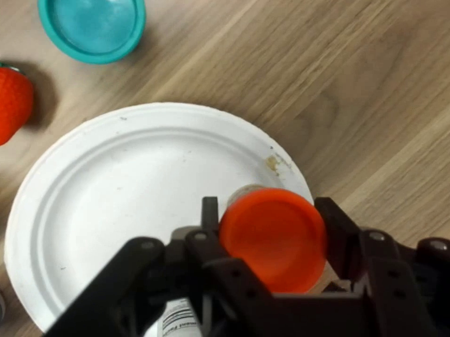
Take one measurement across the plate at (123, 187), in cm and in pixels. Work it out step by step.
Physical size: about 19.2 cm
Opposite edges: (4, 255), (263, 131)
Apparent size = sqrt((263 - 4)^2 + (255 - 131)^2) = 287 px
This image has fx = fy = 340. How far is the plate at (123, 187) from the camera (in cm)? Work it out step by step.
Depth = focal length * physical size / apparent size = 340 * 19.2 / 287 = 22.7 cm
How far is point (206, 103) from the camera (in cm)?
23.8
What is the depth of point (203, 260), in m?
0.107
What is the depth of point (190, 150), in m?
0.232
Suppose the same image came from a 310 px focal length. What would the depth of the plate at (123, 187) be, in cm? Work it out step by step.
Depth = focal length * physical size / apparent size = 310 * 19.2 / 287 = 20.7 cm
